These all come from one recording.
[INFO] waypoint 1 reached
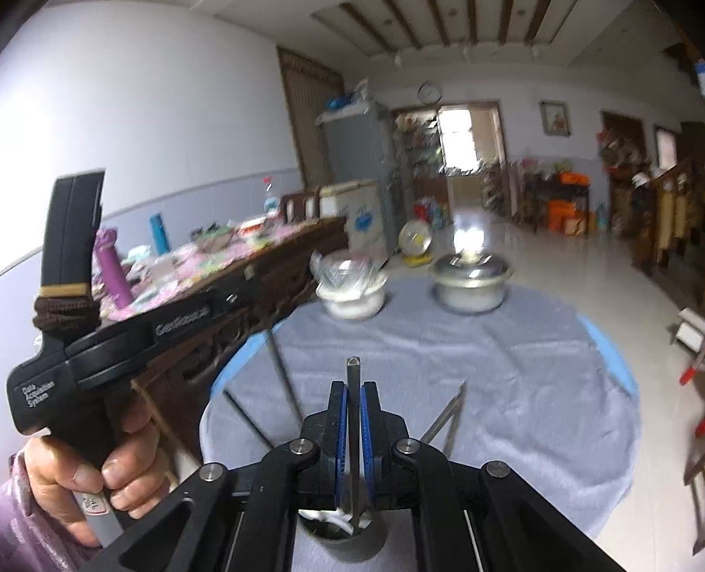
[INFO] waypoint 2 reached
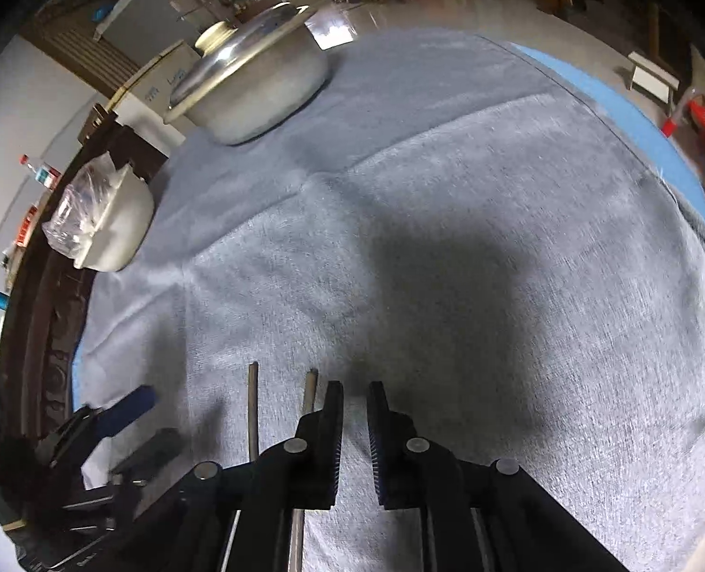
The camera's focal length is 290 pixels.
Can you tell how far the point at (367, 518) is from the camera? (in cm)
11 centimetres

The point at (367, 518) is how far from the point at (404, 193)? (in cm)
18 centimetres

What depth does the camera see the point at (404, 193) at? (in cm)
17 centimetres

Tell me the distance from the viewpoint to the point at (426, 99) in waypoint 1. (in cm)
391 centimetres

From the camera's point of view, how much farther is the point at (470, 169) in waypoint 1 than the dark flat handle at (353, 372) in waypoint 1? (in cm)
426 centimetres

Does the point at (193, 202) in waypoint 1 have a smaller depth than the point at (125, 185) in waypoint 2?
no

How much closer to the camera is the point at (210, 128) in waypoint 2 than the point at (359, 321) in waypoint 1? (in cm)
46 centimetres

